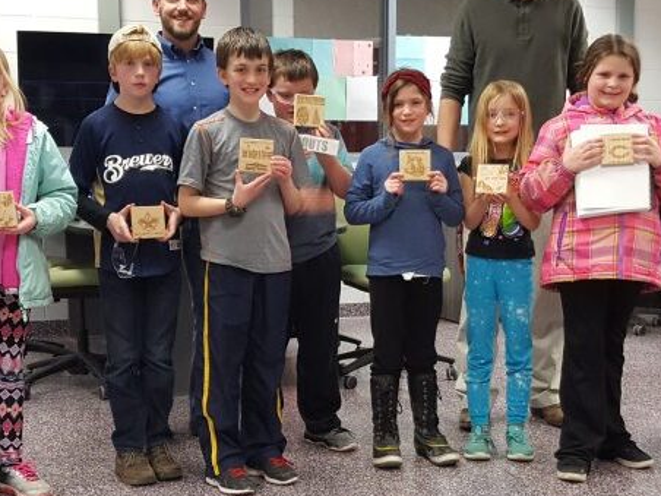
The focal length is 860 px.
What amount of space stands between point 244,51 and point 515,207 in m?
0.95

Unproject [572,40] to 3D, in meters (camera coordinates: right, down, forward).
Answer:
(0.88, -0.76, 3.09)

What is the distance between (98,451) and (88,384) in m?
1.00

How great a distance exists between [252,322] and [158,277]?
1.03 feet

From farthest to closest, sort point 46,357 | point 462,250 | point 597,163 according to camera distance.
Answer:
1. point 46,357
2. point 462,250
3. point 597,163

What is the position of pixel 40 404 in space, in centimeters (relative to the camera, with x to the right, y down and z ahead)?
(-121, 65, 364)

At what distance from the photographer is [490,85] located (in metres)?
2.75

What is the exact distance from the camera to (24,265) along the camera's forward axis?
2402 mm

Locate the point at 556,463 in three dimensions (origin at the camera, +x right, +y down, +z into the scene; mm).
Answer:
(731, 694, 2788)

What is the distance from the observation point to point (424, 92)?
2659 mm

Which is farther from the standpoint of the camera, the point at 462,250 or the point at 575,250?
the point at 462,250

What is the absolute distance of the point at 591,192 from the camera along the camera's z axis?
8.10ft

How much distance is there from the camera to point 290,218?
271 centimetres

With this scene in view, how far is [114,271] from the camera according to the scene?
2546 millimetres

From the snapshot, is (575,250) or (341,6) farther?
(341,6)

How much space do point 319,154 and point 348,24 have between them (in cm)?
386

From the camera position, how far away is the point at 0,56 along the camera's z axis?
7.93 ft

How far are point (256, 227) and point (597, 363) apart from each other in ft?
3.63

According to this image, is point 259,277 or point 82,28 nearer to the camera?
point 259,277

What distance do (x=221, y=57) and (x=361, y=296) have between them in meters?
3.40

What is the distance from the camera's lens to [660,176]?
2.50 m

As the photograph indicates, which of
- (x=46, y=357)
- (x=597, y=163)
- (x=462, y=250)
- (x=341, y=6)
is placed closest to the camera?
(x=597, y=163)

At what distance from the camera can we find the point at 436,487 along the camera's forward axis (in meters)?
2.60
